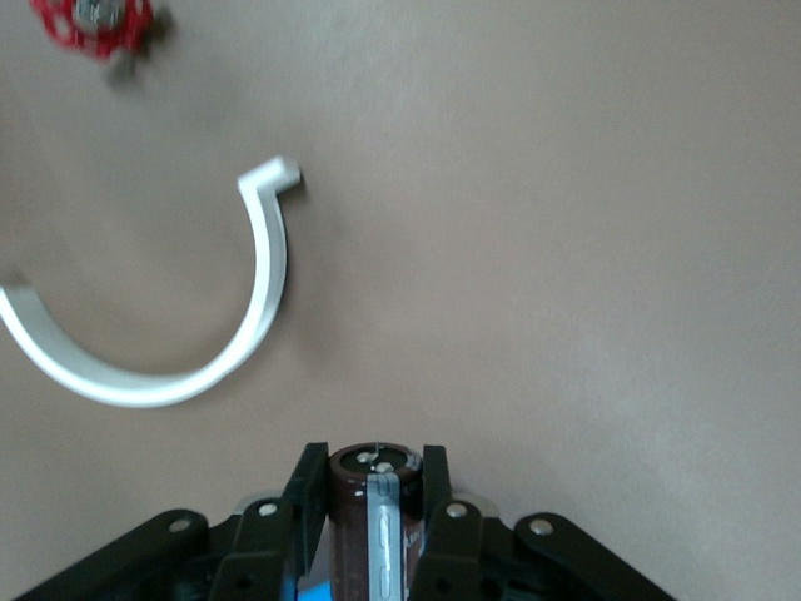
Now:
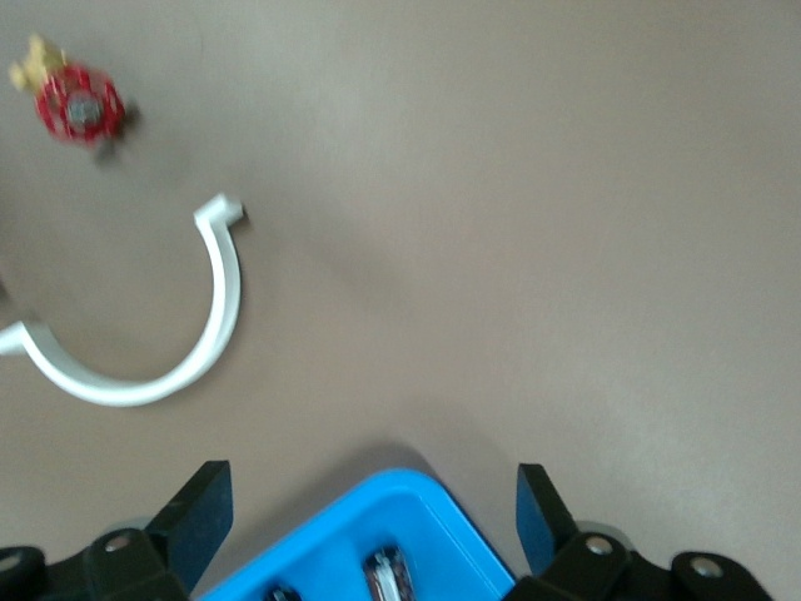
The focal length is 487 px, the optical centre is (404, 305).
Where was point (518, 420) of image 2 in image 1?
[613, 480]
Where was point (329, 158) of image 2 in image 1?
[423, 119]
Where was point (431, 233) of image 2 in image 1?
[543, 237]
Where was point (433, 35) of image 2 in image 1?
out of view
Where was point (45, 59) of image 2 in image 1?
out of view
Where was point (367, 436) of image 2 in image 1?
hidden
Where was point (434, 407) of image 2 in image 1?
[512, 452]
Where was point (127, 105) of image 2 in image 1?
[156, 9]
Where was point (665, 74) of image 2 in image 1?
out of view
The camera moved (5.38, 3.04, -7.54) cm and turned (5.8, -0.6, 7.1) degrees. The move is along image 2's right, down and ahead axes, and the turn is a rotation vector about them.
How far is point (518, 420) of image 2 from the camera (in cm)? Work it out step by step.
Match in image 1: (613, 480)
Lens distortion: small
With the camera's turn undone = (613, 480) rotated by (-5.8, 0.6, -7.1) degrees = (652, 510)
Disparity in x = 652 - 518 = 134 px
Pixels from centre = 652 - 404 = 248 px
Depth = (focal length · move right - pixels from centre · move ahead) / disparity = (487 · 5.38 - 248 · (-7.54)) / 134 = (2620.06 - (-1869.92)) / 134 = 4489.98 / 134 = 33.5 cm
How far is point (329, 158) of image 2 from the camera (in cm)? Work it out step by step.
Match in image 1: (423, 119)
Lens distortion: small
With the camera's turn undone = (423, 119) rotated by (-5.8, 0.6, -7.1) degrees = (408, 172)
Disparity in x = 408 - 329 = 79 px
Pixels from centre = 408 - 404 = 4 px
Depth = (focal length · move right - pixels from centre · move ahead) / disparity = (487 · 5.38 - 4 · (-7.54)) / 79 = (2620.06 - (-30.16)) / 79 = 2650.22 / 79 = 33.5 cm
